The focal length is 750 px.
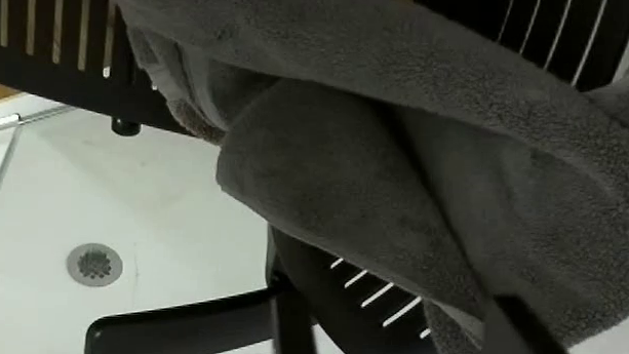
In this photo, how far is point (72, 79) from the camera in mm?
796

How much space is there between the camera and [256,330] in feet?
2.142

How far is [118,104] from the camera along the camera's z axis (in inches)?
32.39

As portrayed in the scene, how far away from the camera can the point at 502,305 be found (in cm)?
16.2

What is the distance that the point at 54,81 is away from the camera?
0.791 m

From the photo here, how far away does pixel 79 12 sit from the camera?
2.493 ft

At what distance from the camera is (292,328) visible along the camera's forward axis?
0.146m

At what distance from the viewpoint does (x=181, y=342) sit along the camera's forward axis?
62.6 centimetres

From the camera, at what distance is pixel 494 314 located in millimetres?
165
